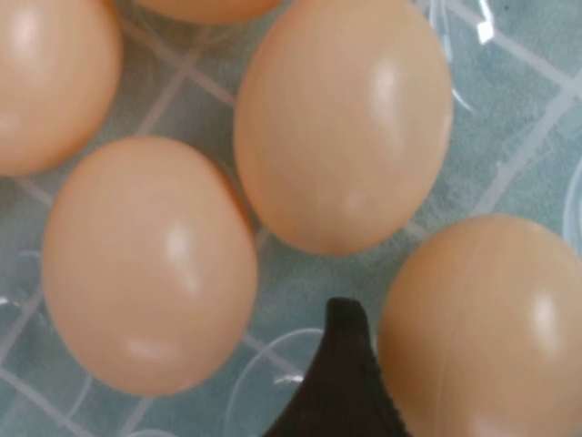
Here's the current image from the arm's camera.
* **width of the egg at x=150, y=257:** 4.6 cm
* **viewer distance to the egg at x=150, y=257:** 11.2 cm
